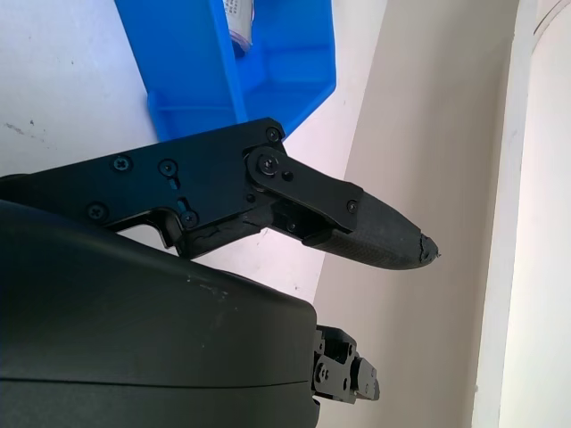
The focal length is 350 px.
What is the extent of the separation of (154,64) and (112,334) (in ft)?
0.581

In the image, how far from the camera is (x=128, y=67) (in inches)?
7.82

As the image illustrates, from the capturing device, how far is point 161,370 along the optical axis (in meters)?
0.059

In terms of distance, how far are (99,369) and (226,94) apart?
14.8 cm

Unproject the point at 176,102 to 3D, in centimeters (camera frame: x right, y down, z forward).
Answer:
(-6.6, -6.4, 19.7)

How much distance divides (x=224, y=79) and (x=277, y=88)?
13.0cm

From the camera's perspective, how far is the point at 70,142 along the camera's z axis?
0.177 meters

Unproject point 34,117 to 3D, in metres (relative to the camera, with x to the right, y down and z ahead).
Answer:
(-0.120, -0.046, 0.162)

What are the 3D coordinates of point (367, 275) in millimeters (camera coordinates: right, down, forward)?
(104, 86, 494)

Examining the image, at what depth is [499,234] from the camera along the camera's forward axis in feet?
1.246

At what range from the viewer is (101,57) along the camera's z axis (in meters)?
0.184

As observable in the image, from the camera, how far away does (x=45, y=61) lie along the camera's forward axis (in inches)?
6.39

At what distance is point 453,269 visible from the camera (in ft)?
1.533

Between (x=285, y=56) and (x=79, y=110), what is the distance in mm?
171

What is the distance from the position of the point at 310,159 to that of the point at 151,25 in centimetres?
27.3

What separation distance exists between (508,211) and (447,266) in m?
0.116

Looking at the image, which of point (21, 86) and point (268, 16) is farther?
point (268, 16)

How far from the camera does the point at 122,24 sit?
0.617 ft

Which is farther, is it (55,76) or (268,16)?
(268,16)

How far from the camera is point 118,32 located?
7.47 inches

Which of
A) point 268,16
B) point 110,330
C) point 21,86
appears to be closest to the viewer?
point 110,330

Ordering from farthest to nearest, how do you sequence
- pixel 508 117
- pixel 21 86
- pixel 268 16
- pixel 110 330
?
pixel 508 117, pixel 268 16, pixel 21 86, pixel 110 330

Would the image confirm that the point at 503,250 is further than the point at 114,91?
Yes
